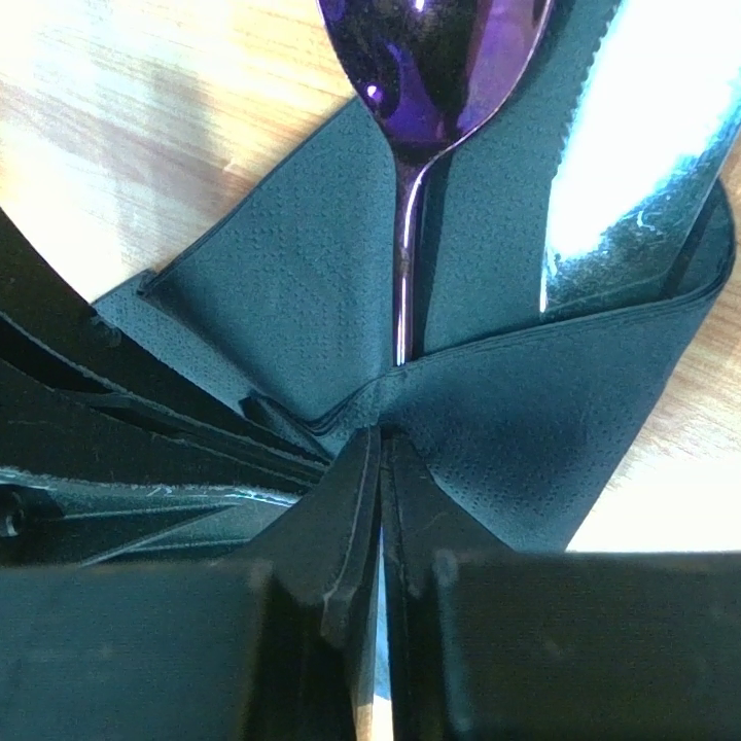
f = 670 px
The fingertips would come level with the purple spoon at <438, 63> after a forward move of 1.5cm.
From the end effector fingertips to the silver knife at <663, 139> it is 8.6cm.
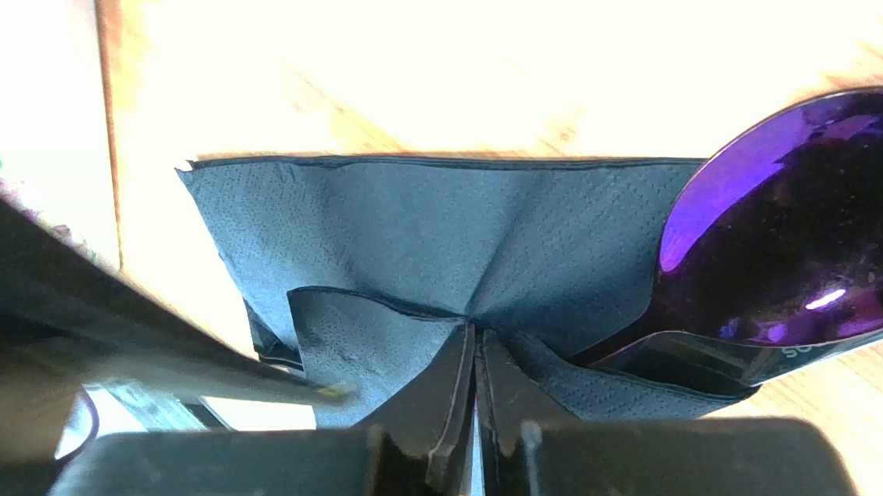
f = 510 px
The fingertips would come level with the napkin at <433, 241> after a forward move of 1.5cm.
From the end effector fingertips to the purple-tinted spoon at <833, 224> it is 9.3cm.
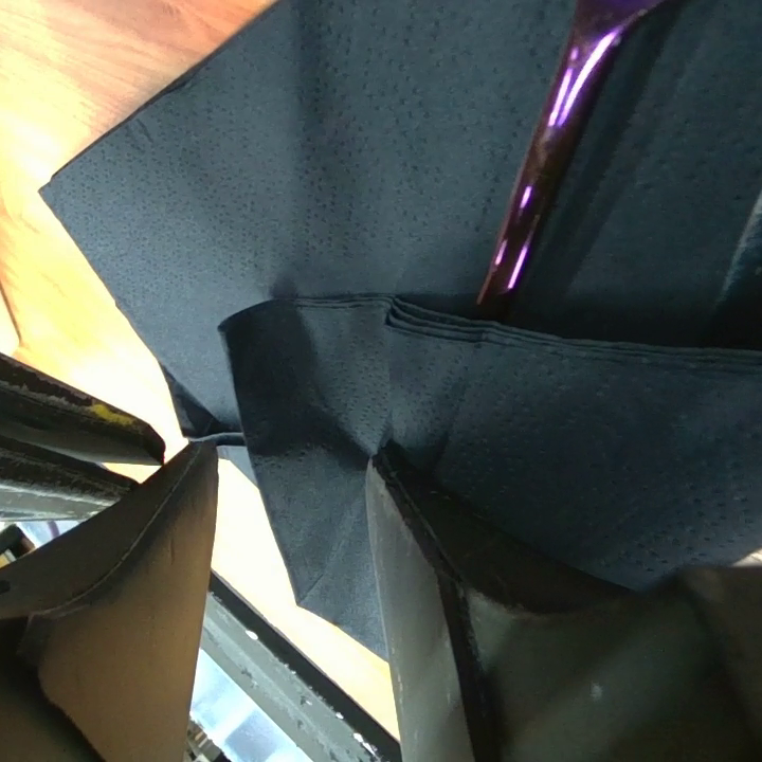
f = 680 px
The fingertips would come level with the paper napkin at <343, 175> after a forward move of 1.2cm.
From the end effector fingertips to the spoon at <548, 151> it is 8.8cm.
